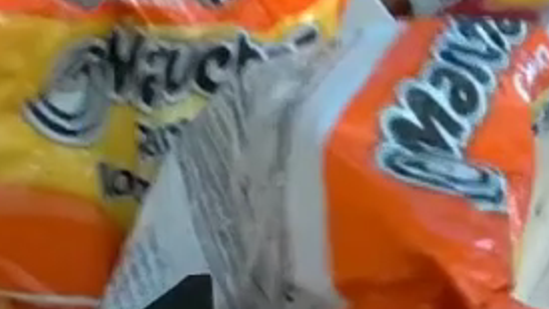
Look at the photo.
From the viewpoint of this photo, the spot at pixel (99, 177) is 12.6 centimetres away.
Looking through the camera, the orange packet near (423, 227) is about 7.8 centimetres away.
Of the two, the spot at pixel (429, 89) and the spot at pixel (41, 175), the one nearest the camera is the spot at pixel (429, 89).
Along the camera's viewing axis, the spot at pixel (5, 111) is 11.4 centimetres out.
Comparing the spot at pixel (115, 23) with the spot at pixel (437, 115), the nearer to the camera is the spot at pixel (437, 115).
